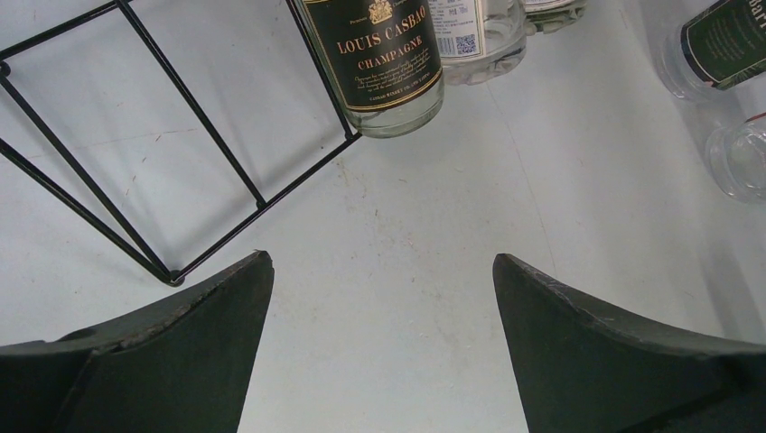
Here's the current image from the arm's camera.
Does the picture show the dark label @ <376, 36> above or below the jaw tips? above
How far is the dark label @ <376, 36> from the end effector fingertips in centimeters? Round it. 15cm
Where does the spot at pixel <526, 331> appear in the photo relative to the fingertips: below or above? below
